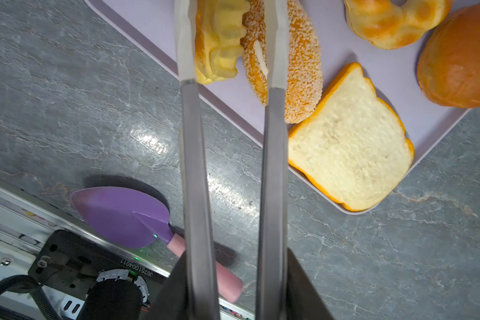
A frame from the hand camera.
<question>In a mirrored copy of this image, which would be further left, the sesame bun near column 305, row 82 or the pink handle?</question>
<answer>the sesame bun</answer>
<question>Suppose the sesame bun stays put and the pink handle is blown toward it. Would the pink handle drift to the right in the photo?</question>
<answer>yes</answer>
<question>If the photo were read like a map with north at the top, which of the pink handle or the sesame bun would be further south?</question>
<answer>the pink handle</answer>
